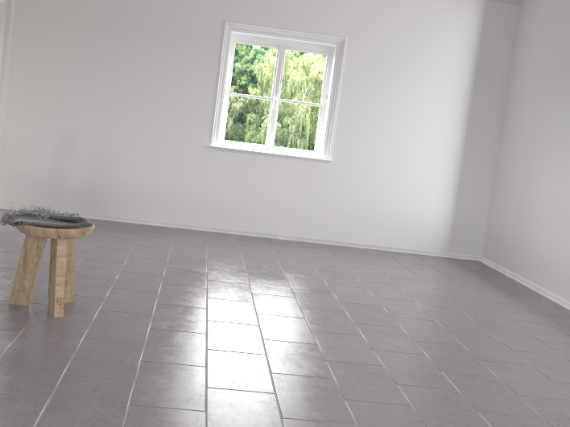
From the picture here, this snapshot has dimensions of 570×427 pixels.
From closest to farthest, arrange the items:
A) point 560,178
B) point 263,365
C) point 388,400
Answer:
1. point 388,400
2. point 263,365
3. point 560,178

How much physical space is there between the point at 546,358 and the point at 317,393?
173 cm

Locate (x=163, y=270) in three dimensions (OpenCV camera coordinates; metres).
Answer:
(-0.89, 0.42, 5.19)

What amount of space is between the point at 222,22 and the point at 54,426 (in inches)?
201

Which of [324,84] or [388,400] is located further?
[324,84]

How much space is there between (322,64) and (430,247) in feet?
7.17

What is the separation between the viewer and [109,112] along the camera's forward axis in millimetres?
6906

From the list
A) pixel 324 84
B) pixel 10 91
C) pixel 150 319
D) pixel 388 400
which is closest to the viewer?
pixel 388 400

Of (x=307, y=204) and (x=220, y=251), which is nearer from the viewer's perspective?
(x=220, y=251)

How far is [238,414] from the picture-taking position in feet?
9.40

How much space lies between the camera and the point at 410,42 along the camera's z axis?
713 centimetres

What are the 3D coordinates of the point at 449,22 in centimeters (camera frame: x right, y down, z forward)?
(165, -192, 714)

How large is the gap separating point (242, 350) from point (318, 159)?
3.74m

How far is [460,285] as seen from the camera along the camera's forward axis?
19.9 feet

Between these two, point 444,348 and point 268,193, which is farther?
point 268,193

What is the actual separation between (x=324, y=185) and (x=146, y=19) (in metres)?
2.40

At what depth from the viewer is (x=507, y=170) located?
23.3ft

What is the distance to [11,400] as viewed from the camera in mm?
2705

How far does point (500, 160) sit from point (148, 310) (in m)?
4.48

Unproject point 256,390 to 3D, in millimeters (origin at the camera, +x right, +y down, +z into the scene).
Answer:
(-126, 773, 3144)

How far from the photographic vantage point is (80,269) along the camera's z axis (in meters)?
4.89

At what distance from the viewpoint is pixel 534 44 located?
680 centimetres

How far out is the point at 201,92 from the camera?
6976 mm
